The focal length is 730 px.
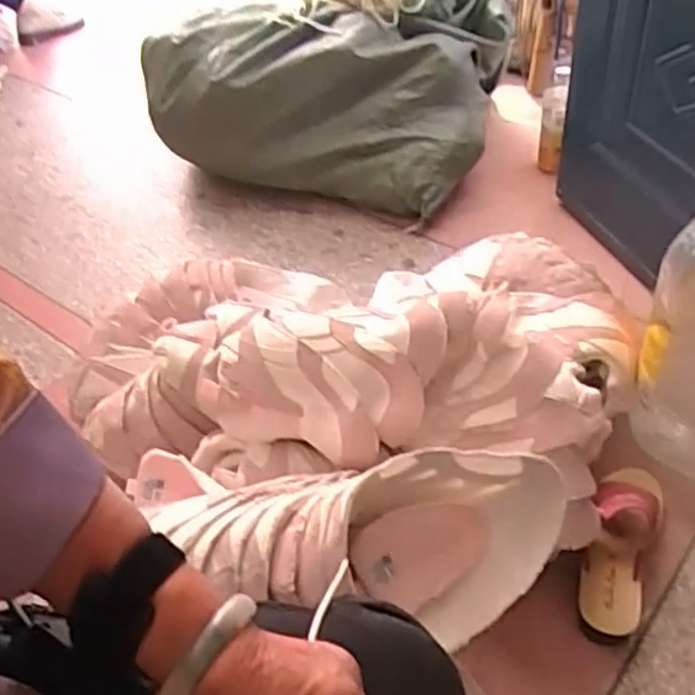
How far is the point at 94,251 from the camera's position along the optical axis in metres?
1.372

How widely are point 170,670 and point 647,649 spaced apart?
0.620 metres

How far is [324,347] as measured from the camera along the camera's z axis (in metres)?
0.782

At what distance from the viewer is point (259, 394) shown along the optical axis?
2.567 ft

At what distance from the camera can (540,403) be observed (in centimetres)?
74.9

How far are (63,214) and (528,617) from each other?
1.170 m

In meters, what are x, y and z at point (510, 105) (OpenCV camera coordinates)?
(0.386, -0.574, 1.732)

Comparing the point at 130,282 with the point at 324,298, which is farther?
the point at 130,282

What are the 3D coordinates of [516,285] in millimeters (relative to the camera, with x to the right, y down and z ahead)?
(241, -88, 1041)

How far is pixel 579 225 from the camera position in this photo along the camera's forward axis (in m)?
1.308

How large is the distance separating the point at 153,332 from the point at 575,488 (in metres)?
0.595

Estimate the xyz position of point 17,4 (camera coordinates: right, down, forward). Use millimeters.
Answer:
(-890, -927, 2011)

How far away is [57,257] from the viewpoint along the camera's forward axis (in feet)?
4.534

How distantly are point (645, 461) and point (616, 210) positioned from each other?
465mm

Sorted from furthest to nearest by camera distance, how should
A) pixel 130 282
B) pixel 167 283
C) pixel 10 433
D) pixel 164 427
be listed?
pixel 130 282
pixel 167 283
pixel 164 427
pixel 10 433

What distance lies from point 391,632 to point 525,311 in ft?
1.993

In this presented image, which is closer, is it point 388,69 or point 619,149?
point 619,149

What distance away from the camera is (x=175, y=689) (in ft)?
1.102

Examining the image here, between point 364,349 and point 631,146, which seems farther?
point 631,146

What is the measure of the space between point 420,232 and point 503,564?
0.828 metres

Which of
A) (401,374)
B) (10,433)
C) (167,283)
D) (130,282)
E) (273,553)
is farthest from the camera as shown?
(130,282)

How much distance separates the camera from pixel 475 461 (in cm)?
61.9

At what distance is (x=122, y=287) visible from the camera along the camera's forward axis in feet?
4.200
